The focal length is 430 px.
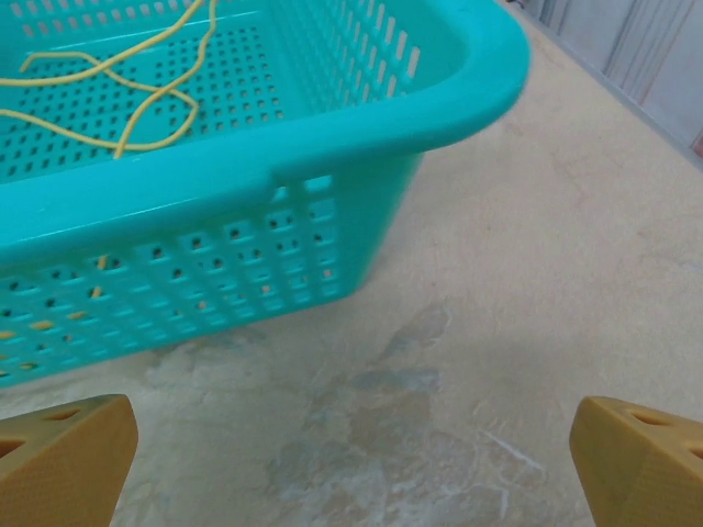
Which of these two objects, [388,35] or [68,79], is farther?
[68,79]

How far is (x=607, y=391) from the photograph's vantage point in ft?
0.494

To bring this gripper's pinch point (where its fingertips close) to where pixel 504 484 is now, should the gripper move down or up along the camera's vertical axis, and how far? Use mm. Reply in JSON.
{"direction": "down", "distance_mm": 36}

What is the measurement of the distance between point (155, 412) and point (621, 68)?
1.287ft

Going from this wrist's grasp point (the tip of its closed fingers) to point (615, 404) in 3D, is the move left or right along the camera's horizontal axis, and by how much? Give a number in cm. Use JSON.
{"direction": "right", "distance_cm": 5.3}

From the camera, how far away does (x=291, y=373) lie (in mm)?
161

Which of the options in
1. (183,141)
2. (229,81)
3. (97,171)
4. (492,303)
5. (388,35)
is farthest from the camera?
(229,81)

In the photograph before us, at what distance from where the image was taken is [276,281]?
5.56 inches

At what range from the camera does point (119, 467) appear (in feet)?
0.299

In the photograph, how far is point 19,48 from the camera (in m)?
0.312

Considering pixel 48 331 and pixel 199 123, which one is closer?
pixel 48 331

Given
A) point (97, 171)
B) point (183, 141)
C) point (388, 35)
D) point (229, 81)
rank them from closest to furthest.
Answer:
point (97, 171), point (388, 35), point (183, 141), point (229, 81)

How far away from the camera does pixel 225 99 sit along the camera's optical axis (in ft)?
0.893

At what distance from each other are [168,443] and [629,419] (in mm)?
137

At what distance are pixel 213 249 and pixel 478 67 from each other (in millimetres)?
75

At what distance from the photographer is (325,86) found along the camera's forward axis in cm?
21.9

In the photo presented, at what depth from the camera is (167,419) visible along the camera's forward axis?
153mm

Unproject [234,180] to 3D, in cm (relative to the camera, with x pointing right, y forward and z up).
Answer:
(-1.9, 7.3, 1.3)

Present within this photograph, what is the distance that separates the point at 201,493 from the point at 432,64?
0.146 m

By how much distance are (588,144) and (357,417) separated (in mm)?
192

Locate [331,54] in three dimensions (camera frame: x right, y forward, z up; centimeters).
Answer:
(-0.8, 20.2, 9.7)

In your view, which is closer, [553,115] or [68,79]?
[553,115]

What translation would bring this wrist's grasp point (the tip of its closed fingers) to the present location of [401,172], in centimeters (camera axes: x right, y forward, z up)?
(1.2, 1.1, 5.5)

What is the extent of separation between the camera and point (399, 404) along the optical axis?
0.152 metres

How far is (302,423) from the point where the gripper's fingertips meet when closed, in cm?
6.3

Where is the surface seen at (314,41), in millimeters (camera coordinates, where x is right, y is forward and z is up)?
(-18, 228, 116)

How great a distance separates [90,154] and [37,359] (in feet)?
0.477
